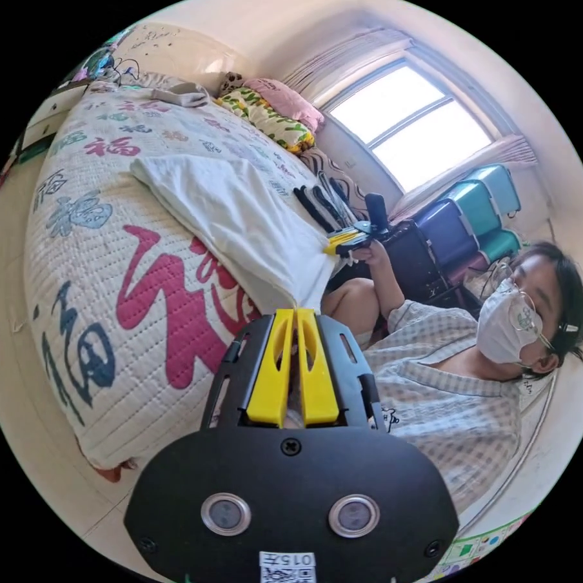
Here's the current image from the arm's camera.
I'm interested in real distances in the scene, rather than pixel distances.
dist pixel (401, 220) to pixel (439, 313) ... 134.8 cm
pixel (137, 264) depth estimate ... 13.4 cm
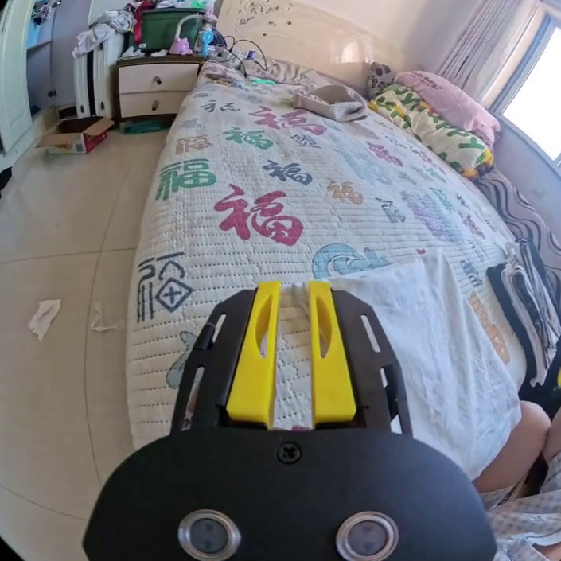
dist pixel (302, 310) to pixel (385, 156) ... 65.9 cm
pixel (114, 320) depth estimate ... 62.4 cm
